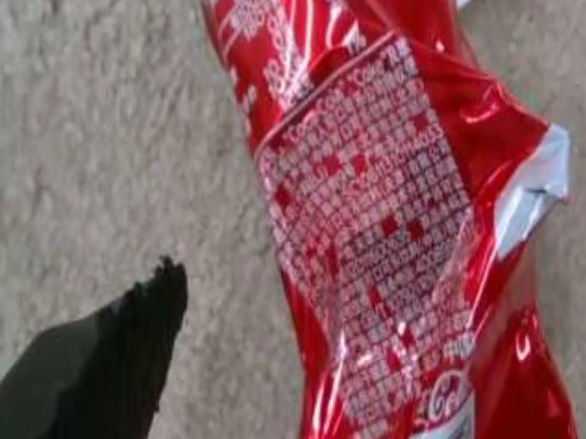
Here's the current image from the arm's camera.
What depth would a depth sensor at the camera report for the crushed red can seen at <407, 340>? Approx. 9.7 cm.
Judging by depth only, is pixel <191, 237> nearer to the viewer than pixel <427, 51>? Reply YES or NO. NO.
Distance from camera to pixel <317, 1>: does it exceed 23 cm? Reply YES or NO. NO.
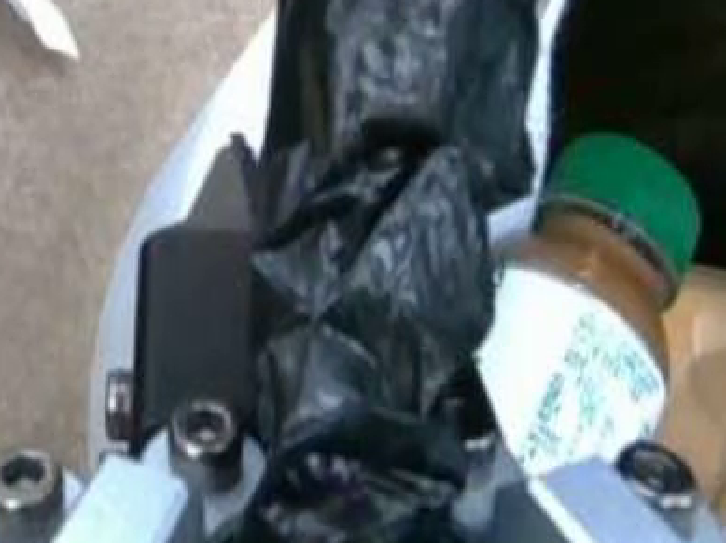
What depth would a depth sensor at the camera report for pixel <185, 12>? Approx. 65.3 cm.
Judging by depth only, is pixel <213, 62> nearer to the viewer than pixel <55, 277>? Reply YES or NO. NO.
Distance from camera to pixel <17, 194>: does it exceed 30 cm? Reply YES or NO. YES.
